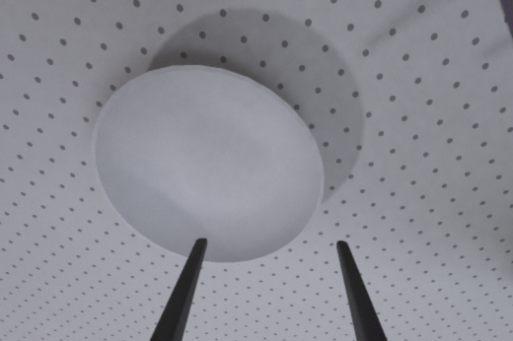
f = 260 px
<question>Say how far the tool tip is from the bowl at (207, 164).</question>
<answer>The gap is 116 mm.</answer>
<question>Say how far the tool tip is from the point at (507, 236).</question>
<answer>The gap is 273 mm.</answer>
<question>Say how far the tool tip is from the point at (148, 206).</question>
<answer>The gap is 152 mm.</answer>
